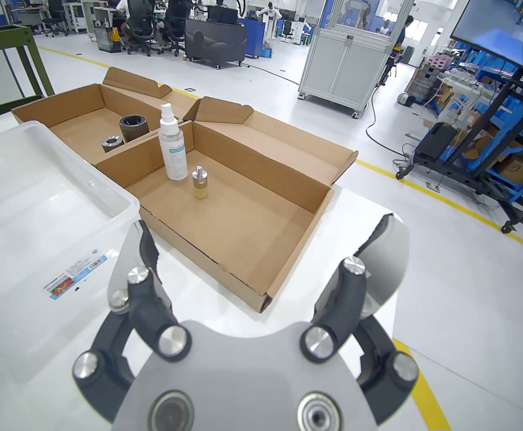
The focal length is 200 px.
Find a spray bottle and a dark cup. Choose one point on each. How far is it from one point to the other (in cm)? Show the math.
Spray bottle: at (172, 147), depth ≈ 32.3 cm
Dark cup: at (132, 127), depth ≈ 36.8 cm
Difference across the image ≈ 11.0 cm
Depth difference = 36.8 − 32.3 = 4.5 cm
Total distance = √(difference across the image² + depth difference²) = √(11.0² + 4.5²) = 11.9 cm
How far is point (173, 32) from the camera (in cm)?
319.4
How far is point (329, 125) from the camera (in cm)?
213.0
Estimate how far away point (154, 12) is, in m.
3.013
